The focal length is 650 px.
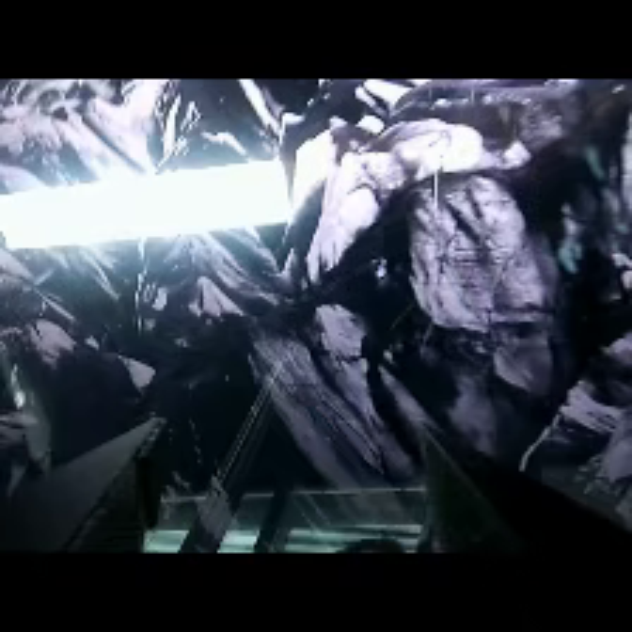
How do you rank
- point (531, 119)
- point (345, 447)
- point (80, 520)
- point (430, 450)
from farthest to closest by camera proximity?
point (345, 447) → point (531, 119) → point (430, 450) → point (80, 520)

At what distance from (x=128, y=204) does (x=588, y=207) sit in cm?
23.2

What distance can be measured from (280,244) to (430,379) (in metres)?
0.111

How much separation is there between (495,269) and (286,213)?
10.9 cm

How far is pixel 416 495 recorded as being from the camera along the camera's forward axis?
394 mm

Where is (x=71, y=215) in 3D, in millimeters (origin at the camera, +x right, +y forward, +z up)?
(-114, 364, 76)

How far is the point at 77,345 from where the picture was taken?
1.323 ft

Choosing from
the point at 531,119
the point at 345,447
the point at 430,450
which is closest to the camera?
the point at 430,450

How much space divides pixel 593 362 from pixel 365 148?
0.526 ft

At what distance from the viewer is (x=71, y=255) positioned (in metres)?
0.376

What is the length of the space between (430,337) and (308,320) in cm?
6.6

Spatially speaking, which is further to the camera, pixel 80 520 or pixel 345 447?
pixel 345 447

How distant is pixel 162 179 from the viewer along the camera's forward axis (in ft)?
1.125

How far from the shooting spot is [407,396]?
14.41 inches

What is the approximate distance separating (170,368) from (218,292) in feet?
0.203

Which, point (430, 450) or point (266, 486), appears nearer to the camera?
point (430, 450)

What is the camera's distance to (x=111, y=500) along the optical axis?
126 mm

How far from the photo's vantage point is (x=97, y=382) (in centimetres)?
41.3

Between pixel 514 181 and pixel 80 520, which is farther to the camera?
pixel 514 181

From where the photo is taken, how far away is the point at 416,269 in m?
0.333

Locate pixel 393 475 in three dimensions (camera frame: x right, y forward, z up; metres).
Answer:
(0.071, 0.391, -0.075)

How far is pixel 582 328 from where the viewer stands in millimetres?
327

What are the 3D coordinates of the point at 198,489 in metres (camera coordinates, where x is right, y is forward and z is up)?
(-0.051, 0.432, -0.093)
